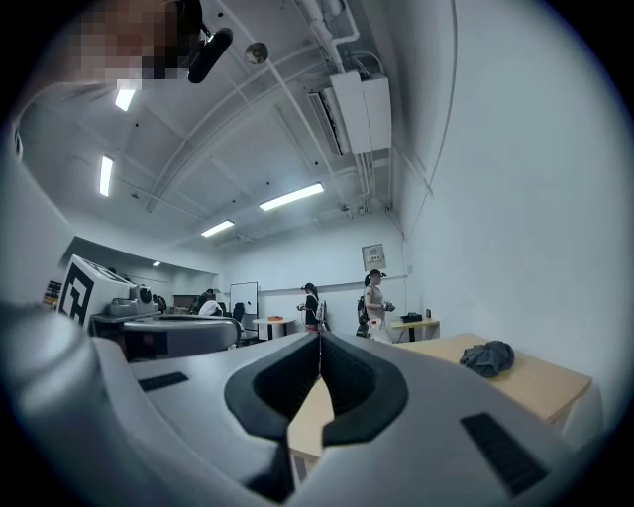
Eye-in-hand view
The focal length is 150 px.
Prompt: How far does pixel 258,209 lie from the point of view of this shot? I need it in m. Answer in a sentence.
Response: The depth is 3.44 metres.

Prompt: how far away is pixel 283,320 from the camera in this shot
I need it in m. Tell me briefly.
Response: Roughly 3.28 metres from the viewpoint.

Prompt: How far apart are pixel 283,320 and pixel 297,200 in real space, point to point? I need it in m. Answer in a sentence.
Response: My estimate is 2.78 metres.

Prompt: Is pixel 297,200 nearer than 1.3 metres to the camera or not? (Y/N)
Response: N

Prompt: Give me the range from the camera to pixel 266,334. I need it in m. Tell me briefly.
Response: Around 3.62 metres.

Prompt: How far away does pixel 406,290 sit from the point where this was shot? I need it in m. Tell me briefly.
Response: Approximately 2.76 metres.

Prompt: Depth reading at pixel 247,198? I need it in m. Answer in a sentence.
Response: Its depth is about 3.21 metres.

